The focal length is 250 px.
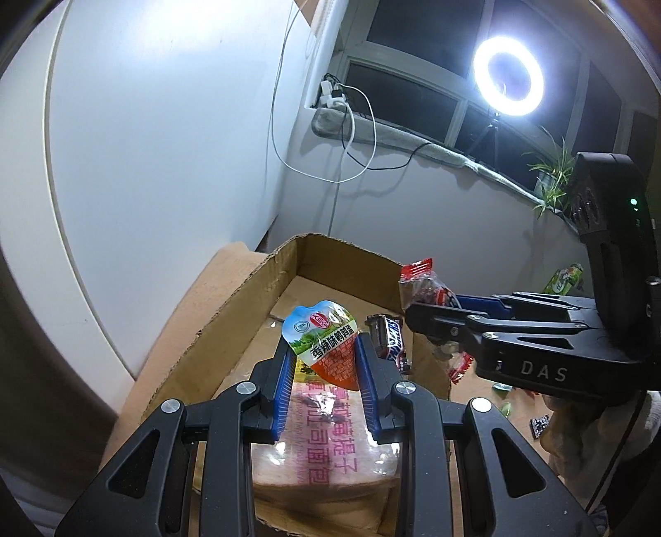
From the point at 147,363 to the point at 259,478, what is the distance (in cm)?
14.6

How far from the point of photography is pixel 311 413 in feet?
0.473

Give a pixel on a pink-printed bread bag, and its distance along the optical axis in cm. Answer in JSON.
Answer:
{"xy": [322, 442], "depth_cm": 12.5}

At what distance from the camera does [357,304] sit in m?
0.293

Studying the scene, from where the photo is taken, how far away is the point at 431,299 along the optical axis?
15.3 cm

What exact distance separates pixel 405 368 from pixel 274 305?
5.68 inches

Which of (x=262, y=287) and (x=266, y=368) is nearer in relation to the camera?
(x=266, y=368)

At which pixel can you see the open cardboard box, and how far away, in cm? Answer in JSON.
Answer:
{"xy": [248, 298], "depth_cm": 20.3}

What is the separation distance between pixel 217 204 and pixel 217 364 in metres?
0.206

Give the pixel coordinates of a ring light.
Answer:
(508, 81)

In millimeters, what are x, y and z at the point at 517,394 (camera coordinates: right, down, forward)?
(245, 153, 229)

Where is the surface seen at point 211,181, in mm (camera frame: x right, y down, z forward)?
(-129, -105, 254)

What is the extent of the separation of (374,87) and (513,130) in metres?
0.890

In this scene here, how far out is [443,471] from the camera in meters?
0.041

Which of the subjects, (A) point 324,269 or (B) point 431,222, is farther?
(B) point 431,222

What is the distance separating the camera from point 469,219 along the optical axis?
67.5 centimetres

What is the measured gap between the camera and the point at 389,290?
0.287 meters

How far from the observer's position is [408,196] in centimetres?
66.5

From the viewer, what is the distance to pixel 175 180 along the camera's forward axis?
0.594 ft

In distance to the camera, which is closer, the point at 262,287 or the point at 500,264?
the point at 262,287
